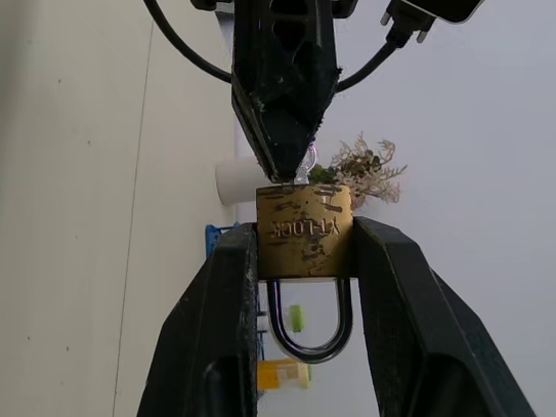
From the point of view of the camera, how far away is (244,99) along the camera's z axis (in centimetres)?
10.4

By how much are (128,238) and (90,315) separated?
0.080 meters

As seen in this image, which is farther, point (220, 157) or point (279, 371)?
point (220, 157)

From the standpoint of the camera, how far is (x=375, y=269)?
0.274 feet

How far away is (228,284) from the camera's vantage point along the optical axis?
0.071 meters

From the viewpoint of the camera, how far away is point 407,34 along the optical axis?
0.159 metres

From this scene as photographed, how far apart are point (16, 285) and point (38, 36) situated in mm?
157

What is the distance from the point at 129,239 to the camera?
33.7 centimetres

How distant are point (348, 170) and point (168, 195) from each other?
34.9 cm

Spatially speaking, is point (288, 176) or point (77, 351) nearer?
point (288, 176)

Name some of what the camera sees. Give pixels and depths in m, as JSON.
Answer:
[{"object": "brass padlock", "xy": [304, 231], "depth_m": 0.098}]

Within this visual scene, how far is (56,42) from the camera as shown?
10.40 inches

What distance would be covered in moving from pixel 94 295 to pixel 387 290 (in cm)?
25.7

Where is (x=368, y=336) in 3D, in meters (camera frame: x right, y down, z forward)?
(0.019, 0.027, 0.087)

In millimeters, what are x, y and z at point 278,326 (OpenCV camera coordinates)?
(0, 28, 95)

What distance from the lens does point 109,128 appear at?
32.1cm

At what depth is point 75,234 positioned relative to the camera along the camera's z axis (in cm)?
26.4

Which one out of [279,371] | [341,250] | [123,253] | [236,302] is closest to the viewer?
[236,302]
